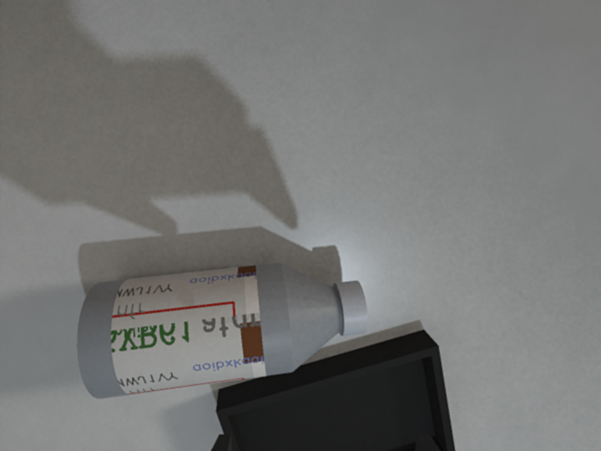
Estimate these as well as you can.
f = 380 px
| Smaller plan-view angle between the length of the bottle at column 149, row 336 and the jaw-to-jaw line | 4 degrees |
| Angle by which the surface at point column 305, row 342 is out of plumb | 58 degrees |
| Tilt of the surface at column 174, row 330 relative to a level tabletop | 27 degrees |
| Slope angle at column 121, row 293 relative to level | 71 degrees |
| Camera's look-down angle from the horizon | 75 degrees |
